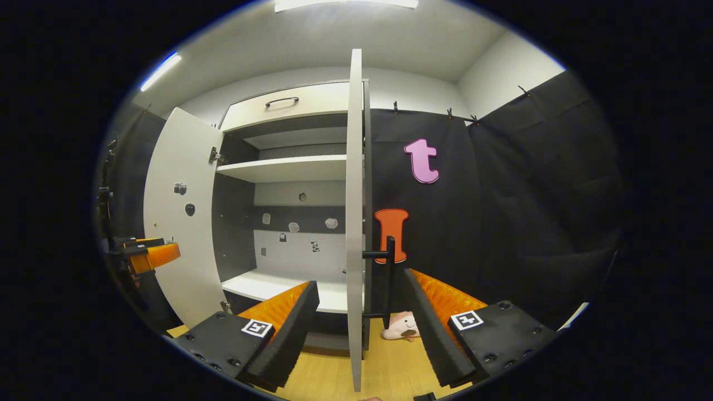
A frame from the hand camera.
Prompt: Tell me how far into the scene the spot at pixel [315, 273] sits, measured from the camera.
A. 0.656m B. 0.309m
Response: A

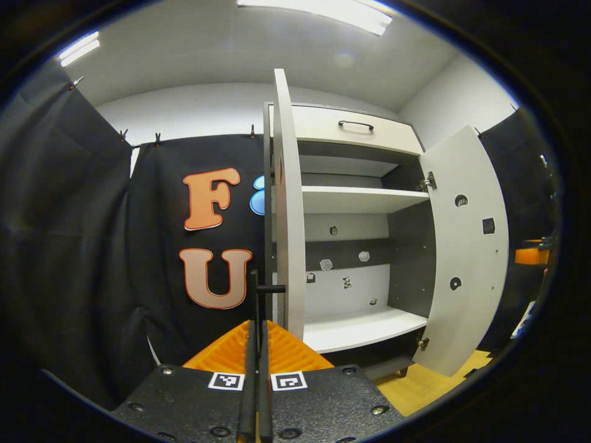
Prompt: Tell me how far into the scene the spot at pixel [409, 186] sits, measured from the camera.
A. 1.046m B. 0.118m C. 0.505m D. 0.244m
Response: D

